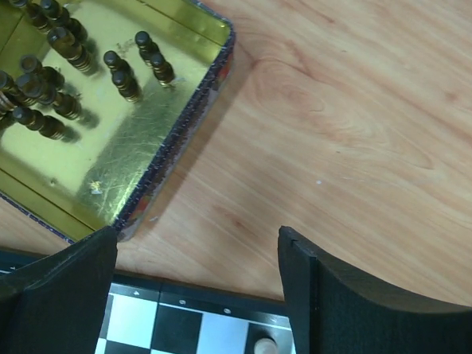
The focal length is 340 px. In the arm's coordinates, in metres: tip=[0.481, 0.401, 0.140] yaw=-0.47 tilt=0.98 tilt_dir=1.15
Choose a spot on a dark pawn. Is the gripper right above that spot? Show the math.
Dark pawn: pixel (162, 69)
Where the gripper would land: (213, 230)
Gap right in the picture ≈ -0.036 m
Gap up in the picture ≈ 0.116 m
Picture right, in the arm's axes = (cos(yaw), sin(yaw)) = (cos(-0.47), sin(-0.47)) = (0.892, -0.453)
Picture up, in the arm's axes = (-sin(yaw), cos(yaw)) = (0.453, 0.892)
Move = gap right × picture right + gap up × picture up = -0.036 × (0.892, -0.453) + 0.116 × (0.453, 0.892) = (0.020, 0.120) m
New position = tip + move = (0.481, 0.401) + (0.020, 0.120) = (0.501, 0.521) m
Distance to move = √(0.020² + 0.120²) = 0.122 m
Lined up (within 0.02 m)? 0.122 ≥ 0.02, so no
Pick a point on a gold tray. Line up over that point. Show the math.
Gold tray: pixel (83, 183)
Where the gripper would land: (213, 230)
Gap right in the picture ≈ -0.101 m
Gap up in the picture ≈ 0.036 m
Picture right, in the arm's axes = (cos(yaw), sin(yaw)) = (cos(-0.47), sin(-0.47)) = (0.892, -0.453)
Picture up, in the arm's axes = (-sin(yaw), cos(yaw)) = (0.453, 0.892)
Move = gap right × picture right + gap up × picture up = -0.101 × (0.892, -0.453) + 0.036 × (0.453, 0.892) = (-0.074, 0.078) m
New position = tip + move = (0.481, 0.401) + (-0.074, 0.078) = (0.407, 0.479) m
Distance to move = √((-0.074)² + 0.078²) = 0.108 m
Lined up before the move (within 0.02 m)? 0.108 ≥ 0.02, so no
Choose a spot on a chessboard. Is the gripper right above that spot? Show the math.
Chessboard: pixel (181, 332)
Where the gripper would land: (213, 230)
Gap right in the picture ≈ -0.021 m
Gap up in the picture ≈ -0.070 m
Picture right, in the arm's axes = (cos(yaw), sin(yaw)) = (cos(-0.47), sin(-0.47)) = (0.892, -0.453)
Picture up, in the arm's axes = (-sin(yaw), cos(yaw)) = (0.453, 0.892)
Move = gap right × picture right + gap up × picture up = -0.021 × (0.892, -0.453) + (-0.070) × (0.453, 0.892) = (-0.050, -0.053) m
New position = tip + move = (0.481, 0.401) + (-0.050, -0.053) = (0.431, 0.348) m
Distance to move = √((-0.050)² + (-0.053)²) = 0.073 m
Lined up (within 0.02 m)? 0.073 ≥ 0.02, so no
